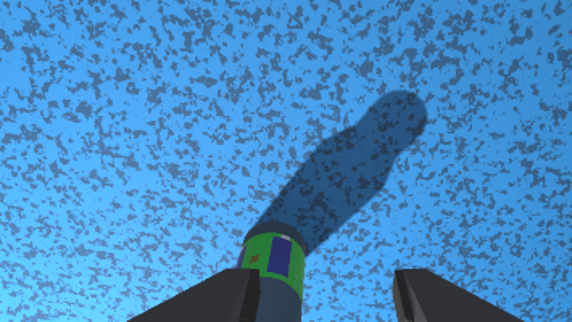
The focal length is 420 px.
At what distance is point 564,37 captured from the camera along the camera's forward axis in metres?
0.240

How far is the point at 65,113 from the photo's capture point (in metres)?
0.289

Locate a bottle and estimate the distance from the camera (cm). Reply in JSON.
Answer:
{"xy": [277, 298], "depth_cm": 24.2}

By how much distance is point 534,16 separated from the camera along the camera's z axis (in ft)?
0.779

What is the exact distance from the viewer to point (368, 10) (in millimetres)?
245

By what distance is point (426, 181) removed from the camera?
28.6 centimetres

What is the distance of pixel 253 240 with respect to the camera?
0.293m

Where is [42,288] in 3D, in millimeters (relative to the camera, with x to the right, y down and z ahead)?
(-188, 101, 352)

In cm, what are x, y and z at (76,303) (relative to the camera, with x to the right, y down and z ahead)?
(-16.5, 11.4, 35.6)

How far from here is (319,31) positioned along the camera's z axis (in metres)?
0.253

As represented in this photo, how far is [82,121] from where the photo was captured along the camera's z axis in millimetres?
290
